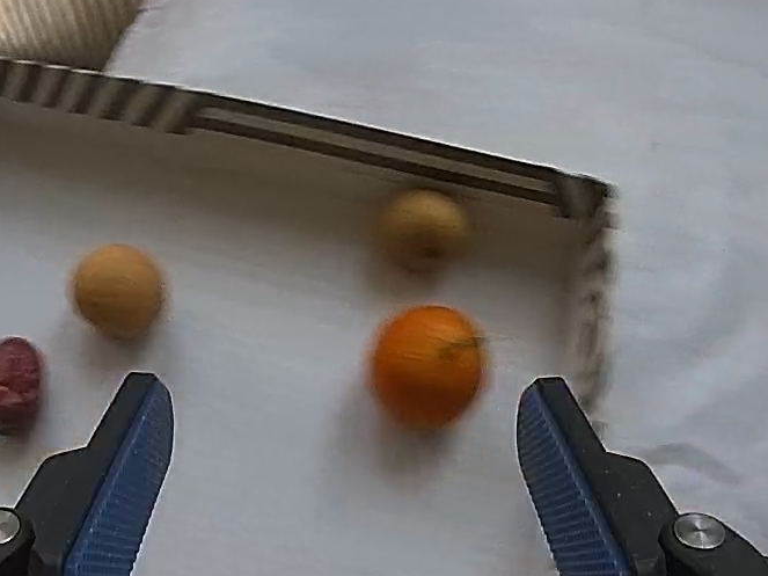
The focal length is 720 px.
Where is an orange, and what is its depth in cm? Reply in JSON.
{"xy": [431, 351], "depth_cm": 17.3}
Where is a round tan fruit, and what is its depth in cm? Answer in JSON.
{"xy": [116, 288], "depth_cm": 18.7}
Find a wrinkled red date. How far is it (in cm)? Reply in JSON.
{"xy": [13, 366], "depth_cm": 17.9}
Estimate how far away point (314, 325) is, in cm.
20.7
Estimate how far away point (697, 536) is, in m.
0.07
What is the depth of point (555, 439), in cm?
9.9
